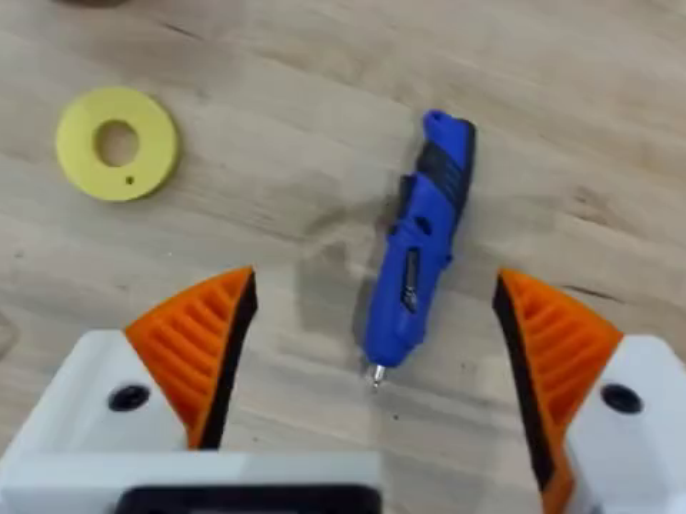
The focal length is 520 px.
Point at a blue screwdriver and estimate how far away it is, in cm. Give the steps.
Position in the image: (435, 186)
Endpoints: (389, 367), (451, 118)
Apparent span = sqrt((451 - 389)**2 + (367 - 118)**2) = 257 px
Real span ~ 19.9 cm
Depth = focal length * real span / apparent span = 520 * 19.9 / 257 = 40.3 cm
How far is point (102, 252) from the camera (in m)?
0.425
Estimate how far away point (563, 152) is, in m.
0.445
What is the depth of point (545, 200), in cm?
44.7
